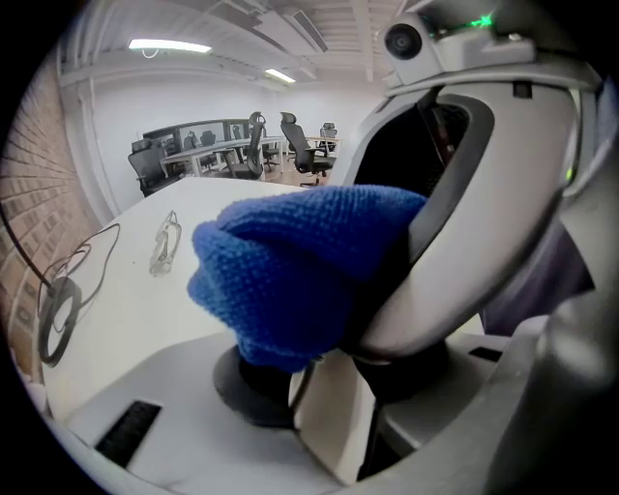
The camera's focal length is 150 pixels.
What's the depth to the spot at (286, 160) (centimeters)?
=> 362.1 cm
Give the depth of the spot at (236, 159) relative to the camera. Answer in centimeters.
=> 185.2 cm
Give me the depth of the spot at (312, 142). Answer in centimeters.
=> 355.1 cm
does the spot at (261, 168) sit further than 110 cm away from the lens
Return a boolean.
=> True
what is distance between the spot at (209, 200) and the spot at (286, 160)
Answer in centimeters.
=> 405.0 cm
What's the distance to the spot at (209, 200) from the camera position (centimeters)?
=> 26.3 cm
